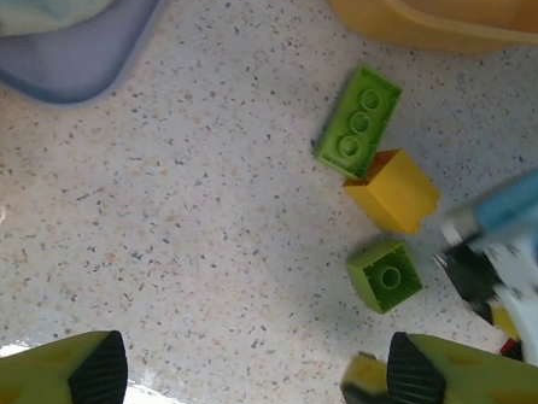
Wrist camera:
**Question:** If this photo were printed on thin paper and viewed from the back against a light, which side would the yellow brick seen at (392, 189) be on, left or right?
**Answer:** left

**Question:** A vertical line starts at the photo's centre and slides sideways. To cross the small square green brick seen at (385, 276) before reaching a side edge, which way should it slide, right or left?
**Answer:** right

